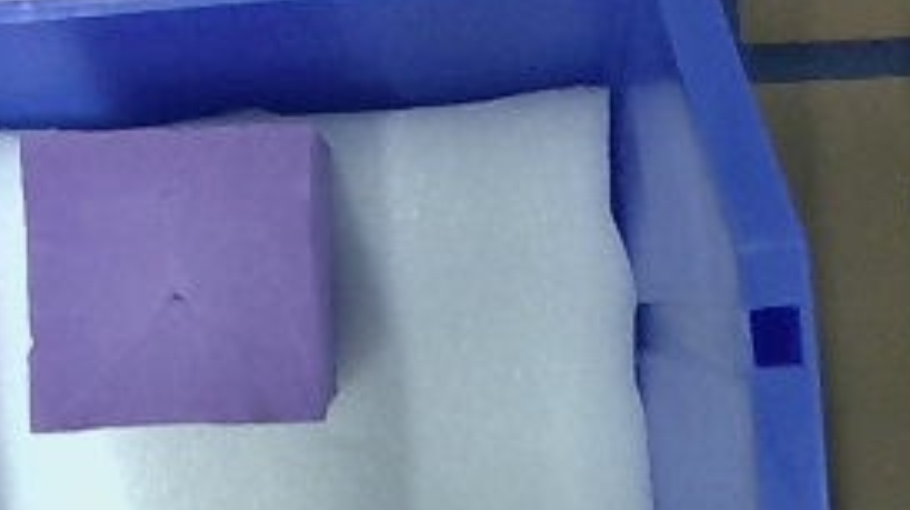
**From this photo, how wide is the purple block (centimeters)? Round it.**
6 centimeters

